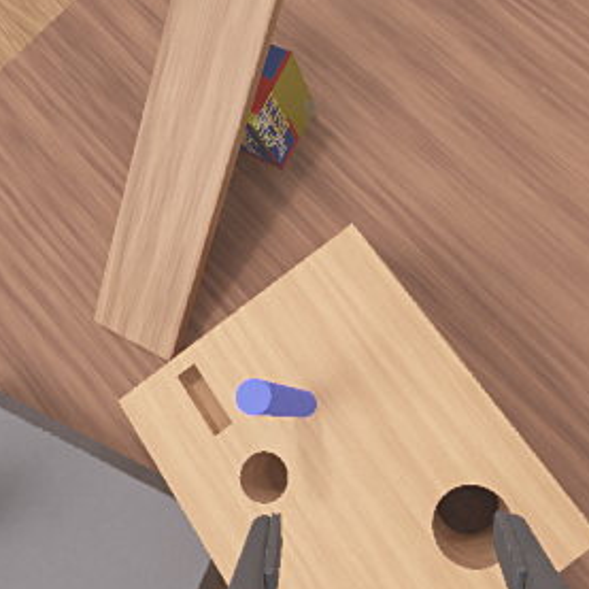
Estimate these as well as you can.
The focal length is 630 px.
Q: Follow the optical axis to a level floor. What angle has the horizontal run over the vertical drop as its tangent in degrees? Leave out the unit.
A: 18
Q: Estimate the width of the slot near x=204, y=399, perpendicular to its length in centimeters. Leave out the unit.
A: 0.8
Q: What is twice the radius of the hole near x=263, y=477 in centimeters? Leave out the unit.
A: 1.7
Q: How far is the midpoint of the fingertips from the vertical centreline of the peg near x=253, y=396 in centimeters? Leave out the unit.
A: 4.5
